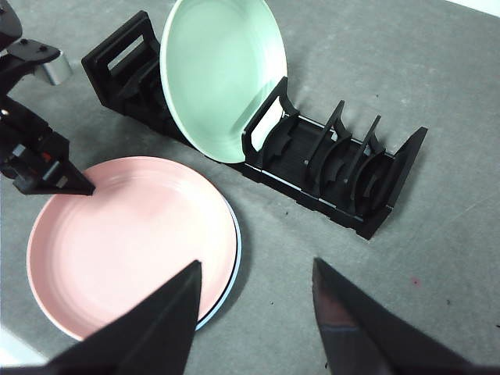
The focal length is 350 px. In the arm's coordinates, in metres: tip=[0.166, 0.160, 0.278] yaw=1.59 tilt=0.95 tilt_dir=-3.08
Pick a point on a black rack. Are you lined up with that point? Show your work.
Black rack: at (328, 167)
Spot straight below the gripper: (267, 366)
Gap right in the picture: about 0.078 m
Gap up in the picture: about 0.220 m
Picture right, in the arm's axes = (cos(yaw), sin(yaw)) = (cos(1.59), sin(1.59)) = (-0.019, 1.000)
Picture up, in the arm's axes = (-sin(yaw), cos(yaw)) = (-1.000, -0.019)
Move = gap right * picture right + gap up * picture up = 0.078 * (-0.019, 1.000) + 0.220 * (-1.000, -0.019) = (-0.221, 0.074) m
Goal = tip + move = (0.166, 0.160) + (-0.221, 0.074) = (-0.055, 0.234) m
Distance to move = sqrt((-0.221)^2 + 0.074^2) = 0.233 m
Lined up (within 0.02 m)? 0.233 >= 0.02, so no
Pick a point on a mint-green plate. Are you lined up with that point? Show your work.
Mint-green plate: at (219, 74)
Spot straight below the gripper: (267, 366)
Gap right in the picture: about -0.052 m
Gap up in the picture: about 0.298 m
Picture right, in the arm's axes = (cos(yaw), sin(yaw)) = (cos(1.59), sin(1.59)) = (-0.019, 1.000)
Picture up, in the arm's axes = (-sin(yaw), cos(yaw)) = (-1.000, -0.019)
Move = gap right * picture right + gap up * picture up = -0.052 * (-0.019, 1.000) + 0.298 * (-1.000, -0.019) = (-0.297, -0.058) m
Goal = tip + move = (0.166, 0.160) + (-0.297, -0.058) = (-0.131, 0.102) m
Distance to move = sqrt((-0.297)^2 + (-0.058)^2) = 0.303 m
Lined up (within 0.02 m)? 0.303 >= 0.02, so no
